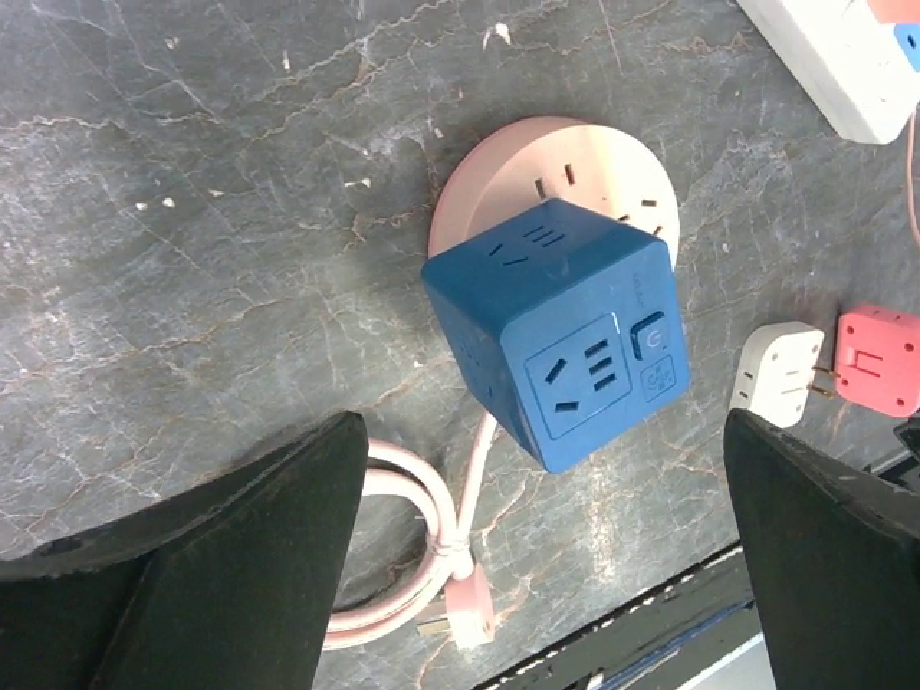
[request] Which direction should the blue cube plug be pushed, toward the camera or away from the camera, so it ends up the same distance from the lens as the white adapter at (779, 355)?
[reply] away from the camera
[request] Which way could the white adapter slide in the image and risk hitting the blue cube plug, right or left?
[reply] left
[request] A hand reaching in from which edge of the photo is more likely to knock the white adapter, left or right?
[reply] right
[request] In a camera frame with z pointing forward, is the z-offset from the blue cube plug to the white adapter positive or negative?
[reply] positive
